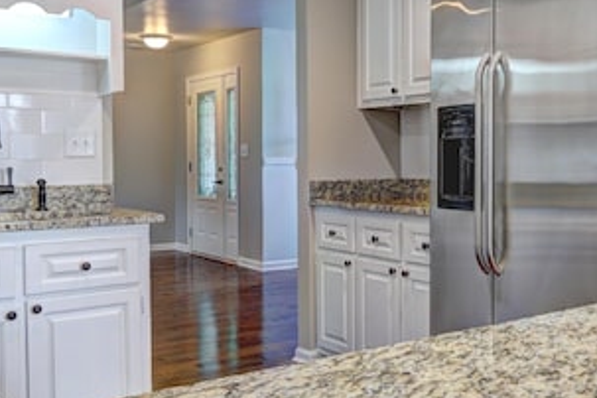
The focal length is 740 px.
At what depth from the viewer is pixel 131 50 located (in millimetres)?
9010

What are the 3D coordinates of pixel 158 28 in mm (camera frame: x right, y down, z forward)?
(-1402, -1750, 7766)

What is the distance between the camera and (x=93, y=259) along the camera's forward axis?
3004mm

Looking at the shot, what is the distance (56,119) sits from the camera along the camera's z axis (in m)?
3.46

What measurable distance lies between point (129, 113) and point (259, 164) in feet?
7.10

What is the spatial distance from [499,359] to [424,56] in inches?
120

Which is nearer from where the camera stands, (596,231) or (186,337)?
(596,231)

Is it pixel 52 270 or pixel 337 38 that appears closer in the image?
pixel 52 270

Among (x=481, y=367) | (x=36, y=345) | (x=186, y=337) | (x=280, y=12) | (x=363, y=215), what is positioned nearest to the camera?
(x=481, y=367)

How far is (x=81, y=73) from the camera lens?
3517mm

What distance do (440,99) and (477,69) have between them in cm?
30

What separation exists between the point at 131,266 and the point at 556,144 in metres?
1.73

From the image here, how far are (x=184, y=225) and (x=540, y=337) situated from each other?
8.43 metres

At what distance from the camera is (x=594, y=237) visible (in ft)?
7.56

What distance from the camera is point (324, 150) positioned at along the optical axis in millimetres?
4130

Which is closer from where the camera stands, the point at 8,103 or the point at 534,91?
the point at 534,91

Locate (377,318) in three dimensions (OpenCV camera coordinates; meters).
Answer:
(0.39, 0.58, 3.63)

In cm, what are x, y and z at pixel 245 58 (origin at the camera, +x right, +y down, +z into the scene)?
(-54, -148, 782)

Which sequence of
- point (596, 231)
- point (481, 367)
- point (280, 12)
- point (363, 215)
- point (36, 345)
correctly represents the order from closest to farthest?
point (481, 367), point (596, 231), point (36, 345), point (363, 215), point (280, 12)

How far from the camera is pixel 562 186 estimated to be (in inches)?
95.0

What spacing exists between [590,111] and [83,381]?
212 centimetres

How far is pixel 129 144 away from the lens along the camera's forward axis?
8.95m

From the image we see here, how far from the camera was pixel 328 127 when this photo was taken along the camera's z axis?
4136mm
